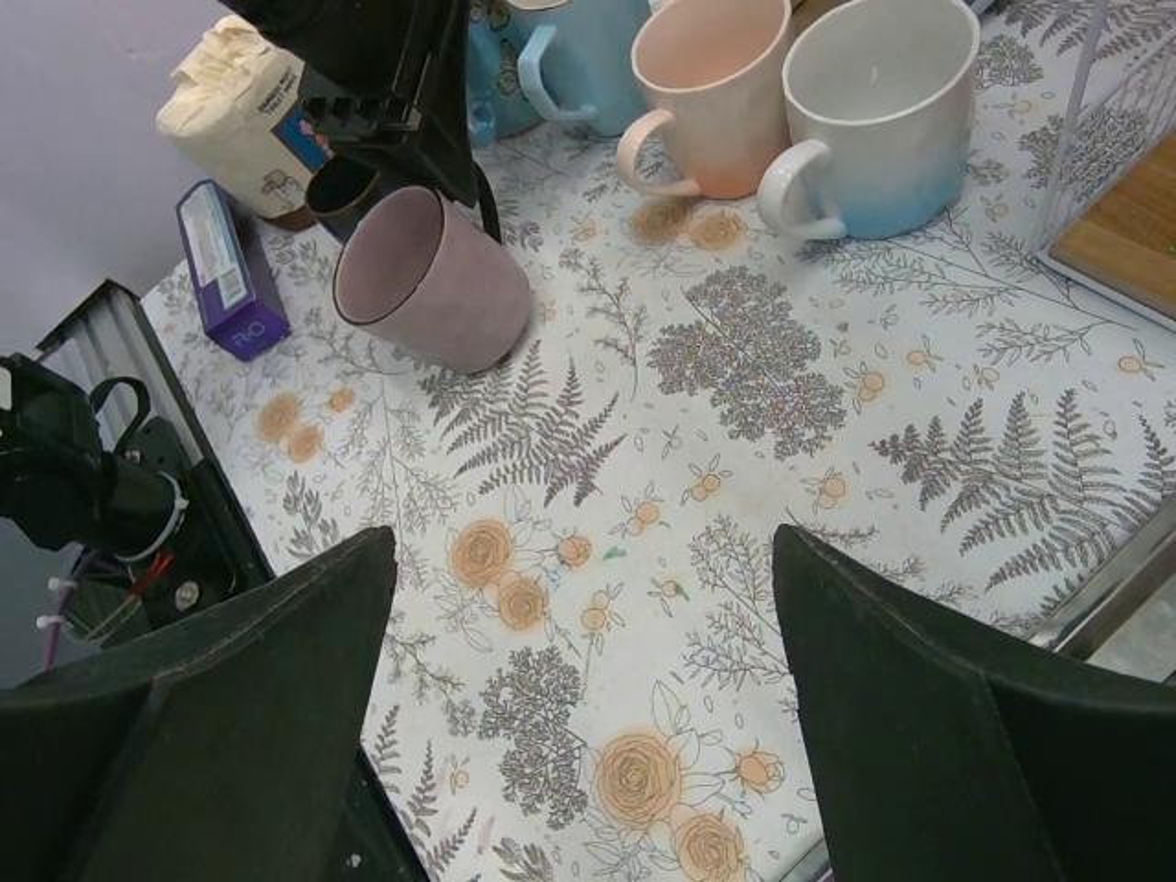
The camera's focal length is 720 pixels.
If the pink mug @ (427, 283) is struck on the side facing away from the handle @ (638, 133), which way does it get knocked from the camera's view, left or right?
right
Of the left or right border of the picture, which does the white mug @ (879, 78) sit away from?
left
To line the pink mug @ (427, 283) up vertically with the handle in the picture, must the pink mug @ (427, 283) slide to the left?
no
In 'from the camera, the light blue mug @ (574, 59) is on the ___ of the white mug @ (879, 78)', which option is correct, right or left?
left
